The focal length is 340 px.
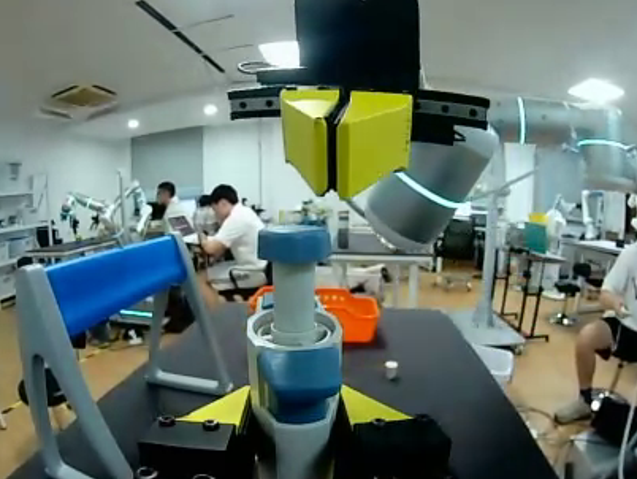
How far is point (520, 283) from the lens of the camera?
4.10 meters

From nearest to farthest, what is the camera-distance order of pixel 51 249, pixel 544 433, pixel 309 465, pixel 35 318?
pixel 309 465 → pixel 35 318 → pixel 544 433 → pixel 51 249

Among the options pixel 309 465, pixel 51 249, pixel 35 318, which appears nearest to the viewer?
pixel 309 465

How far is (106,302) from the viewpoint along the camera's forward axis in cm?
29.7

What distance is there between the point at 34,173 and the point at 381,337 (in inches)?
204.67

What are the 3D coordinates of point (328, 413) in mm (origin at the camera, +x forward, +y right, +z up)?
(77, 3, -44)

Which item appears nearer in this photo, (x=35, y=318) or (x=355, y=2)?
(x=355, y=2)

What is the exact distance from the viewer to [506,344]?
2.15m

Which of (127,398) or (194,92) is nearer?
(127,398)

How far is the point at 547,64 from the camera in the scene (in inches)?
102.93

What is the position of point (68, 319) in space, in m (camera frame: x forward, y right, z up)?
(0.237, -0.225, -0.069)

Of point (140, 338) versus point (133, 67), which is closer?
point (140, 338)

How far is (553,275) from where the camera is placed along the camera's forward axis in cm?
359.9

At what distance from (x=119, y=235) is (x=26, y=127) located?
2910 mm

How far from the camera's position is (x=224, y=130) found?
219.04 inches

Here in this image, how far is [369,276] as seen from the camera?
3403 mm

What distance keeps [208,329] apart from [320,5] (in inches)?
18.49

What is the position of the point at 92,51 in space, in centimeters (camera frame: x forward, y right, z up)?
(224.0, -202.7, 181.0)

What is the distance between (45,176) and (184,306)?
3.32 meters

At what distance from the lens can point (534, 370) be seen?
74.92 inches

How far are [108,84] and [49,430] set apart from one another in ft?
13.57

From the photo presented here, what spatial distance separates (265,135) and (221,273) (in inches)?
139.45

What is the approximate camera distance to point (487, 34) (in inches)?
93.00
